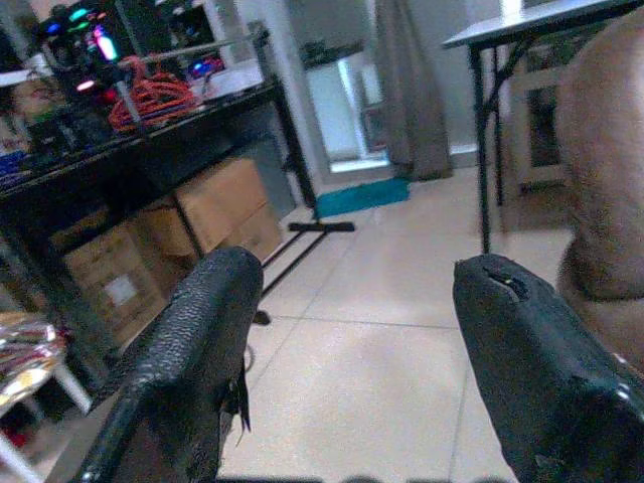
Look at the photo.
From the camera, how far is the point at (19,340)? Report lengths in centimetres. Roughly is fine.
Roughly 99 cm.
Range to the point at (348,383)? Report lengths in centimetres. Roughly is fine.
Close to 102 cm.
camera to the point at (31,375) distance pls
Report lengths in centimetres. Roughly is fine.
That's 97 cm.
The point at (144,130) and the point at (577,141): which is further from the camera?
The point at (144,130), it's more distant.
